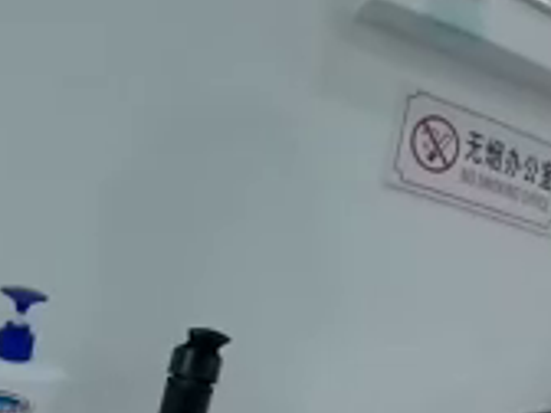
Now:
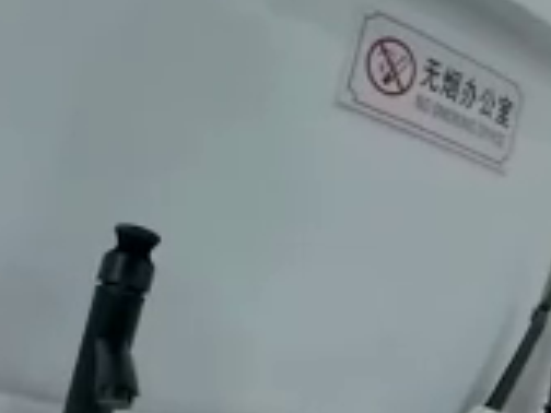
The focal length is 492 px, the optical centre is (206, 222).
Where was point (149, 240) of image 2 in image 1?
[218, 340]
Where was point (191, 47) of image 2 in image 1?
[245, 141]
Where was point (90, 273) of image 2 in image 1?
[161, 368]
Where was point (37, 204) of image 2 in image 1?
[106, 296]
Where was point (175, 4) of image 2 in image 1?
[228, 102]
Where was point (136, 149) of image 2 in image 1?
[197, 241]
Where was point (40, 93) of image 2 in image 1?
[106, 192]
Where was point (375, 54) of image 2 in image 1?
[419, 132]
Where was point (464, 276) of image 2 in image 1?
[516, 341]
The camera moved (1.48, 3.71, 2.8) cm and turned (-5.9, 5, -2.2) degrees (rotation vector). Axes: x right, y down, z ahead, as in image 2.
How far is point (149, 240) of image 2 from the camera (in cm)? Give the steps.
Match in image 1: (218, 340)
Lens distortion: small
Corrected for the turn = (218, 340) rotated by (5.9, -5, 2.2) degrees = (172, 287)
Parallax in y = 287 - 240 = 47 px
Pixels from centre = 287 - 222 = 65 px
Depth = (focal length · move down - pixels from centre · move ahead) / parallax = (492 · 3.71 - 65 · 2.8) / 47 = (1825.32 - 182) / 47 = 1643.32 / 47 = 35.0 cm
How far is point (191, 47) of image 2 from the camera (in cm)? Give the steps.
Match in image 1: (245, 141)
Lens distortion: too large to triangulate
Estimated depth ≈ 46.7 cm
